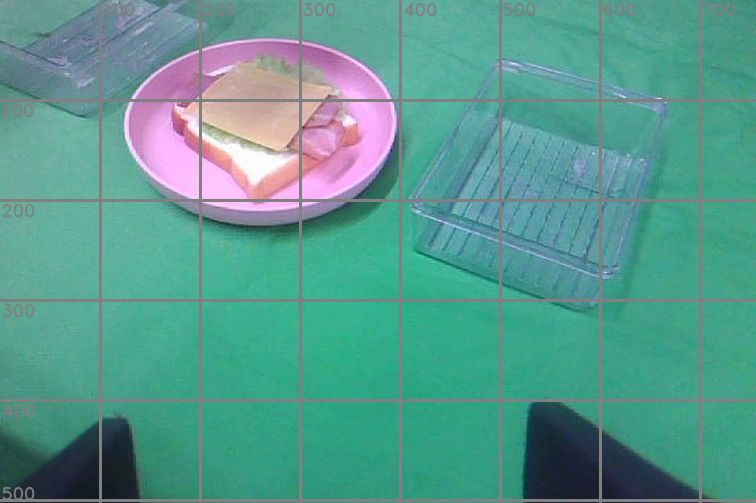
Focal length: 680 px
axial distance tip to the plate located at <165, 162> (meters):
0.411
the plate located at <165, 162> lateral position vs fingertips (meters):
0.108 left
